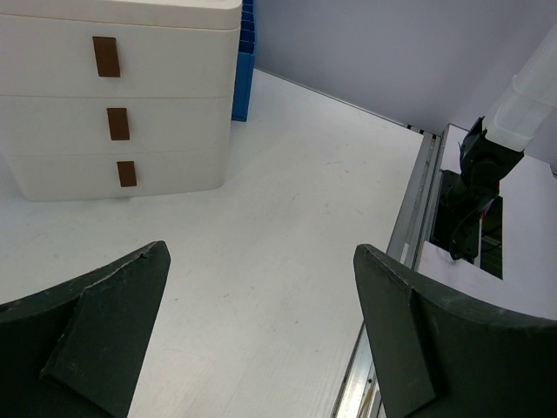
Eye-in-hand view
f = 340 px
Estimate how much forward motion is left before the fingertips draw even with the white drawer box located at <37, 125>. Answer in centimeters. 22.0
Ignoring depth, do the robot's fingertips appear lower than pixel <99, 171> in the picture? yes
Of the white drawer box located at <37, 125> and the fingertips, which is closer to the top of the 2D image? the white drawer box located at <37, 125>
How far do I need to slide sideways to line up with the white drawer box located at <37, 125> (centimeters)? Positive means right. -24.9
